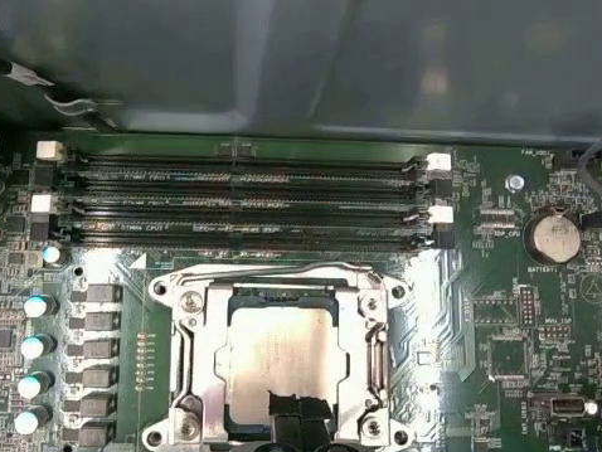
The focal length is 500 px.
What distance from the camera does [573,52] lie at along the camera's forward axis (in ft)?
0.483

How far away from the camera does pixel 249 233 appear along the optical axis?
0.201 meters

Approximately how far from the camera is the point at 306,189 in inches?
8.13

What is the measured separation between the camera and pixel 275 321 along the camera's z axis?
0.626 ft

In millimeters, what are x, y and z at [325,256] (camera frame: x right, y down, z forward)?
(10, 12, 204)

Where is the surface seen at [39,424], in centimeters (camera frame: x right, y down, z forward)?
(-9.6, 7.3, 17.5)

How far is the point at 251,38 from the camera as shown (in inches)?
5.49

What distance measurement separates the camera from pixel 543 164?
0.739ft

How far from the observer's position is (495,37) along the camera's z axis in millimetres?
139

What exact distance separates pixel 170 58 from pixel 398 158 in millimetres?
105

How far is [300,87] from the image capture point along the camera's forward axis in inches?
6.69

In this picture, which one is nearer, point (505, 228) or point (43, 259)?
point (43, 259)

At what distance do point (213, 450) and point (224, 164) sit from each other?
0.366ft

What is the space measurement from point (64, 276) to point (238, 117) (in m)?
0.093

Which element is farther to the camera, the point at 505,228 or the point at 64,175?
the point at 505,228

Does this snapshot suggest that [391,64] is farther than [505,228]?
No

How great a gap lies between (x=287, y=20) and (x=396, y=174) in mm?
97

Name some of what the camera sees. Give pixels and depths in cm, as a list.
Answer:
- socket (280, 353): 18.9 cm
